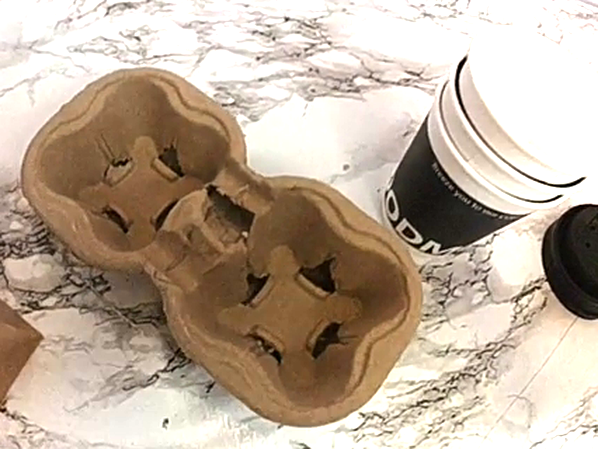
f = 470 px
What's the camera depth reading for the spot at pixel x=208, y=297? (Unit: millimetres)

225

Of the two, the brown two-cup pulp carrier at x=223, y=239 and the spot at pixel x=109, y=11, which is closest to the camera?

brown two-cup pulp carrier at x=223, y=239

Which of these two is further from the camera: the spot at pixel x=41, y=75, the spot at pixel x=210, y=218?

spot at pixel x=41, y=75

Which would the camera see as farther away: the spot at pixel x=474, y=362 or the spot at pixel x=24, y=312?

spot at pixel x=474, y=362

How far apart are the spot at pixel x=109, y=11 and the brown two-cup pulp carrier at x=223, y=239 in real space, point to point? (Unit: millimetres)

245

